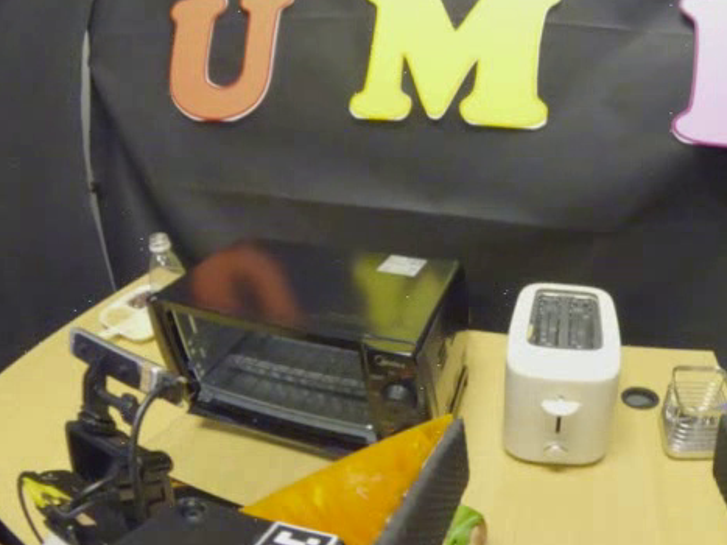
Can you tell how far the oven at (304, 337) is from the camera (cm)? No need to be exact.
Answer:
48
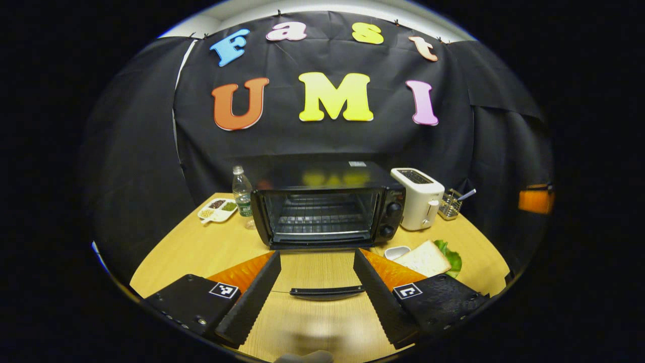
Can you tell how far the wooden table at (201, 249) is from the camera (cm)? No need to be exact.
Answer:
35
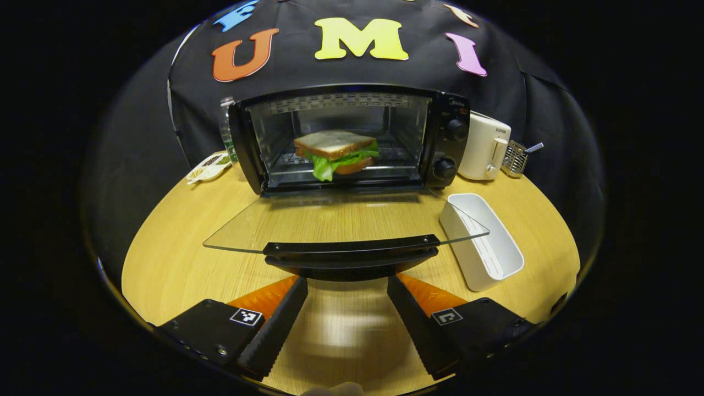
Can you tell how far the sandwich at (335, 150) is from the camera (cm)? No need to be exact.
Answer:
24
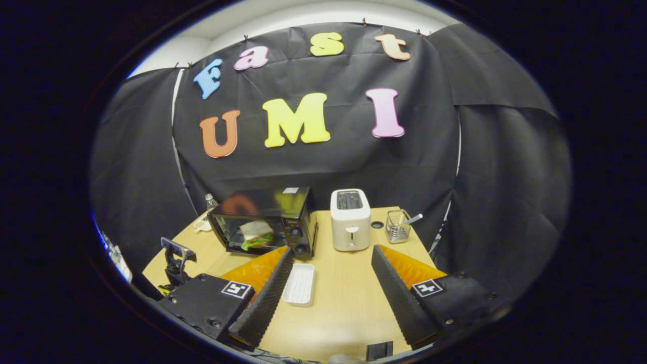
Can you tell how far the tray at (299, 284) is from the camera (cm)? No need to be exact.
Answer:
34
